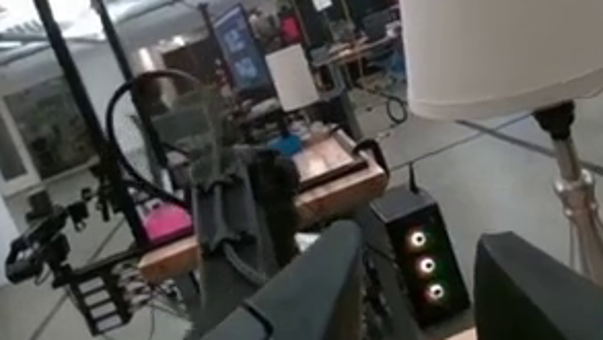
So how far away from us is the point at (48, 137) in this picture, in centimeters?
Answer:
Somewhere near 546.3 centimeters.
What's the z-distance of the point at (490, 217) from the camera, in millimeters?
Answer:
Around 3603 millimeters.
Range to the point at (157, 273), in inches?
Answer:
77.4 inches or so.
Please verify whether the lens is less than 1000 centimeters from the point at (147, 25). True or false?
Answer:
true
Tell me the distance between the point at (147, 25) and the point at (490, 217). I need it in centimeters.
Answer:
About 313.3 centimeters apart.
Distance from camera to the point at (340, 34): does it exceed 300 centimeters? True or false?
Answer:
true
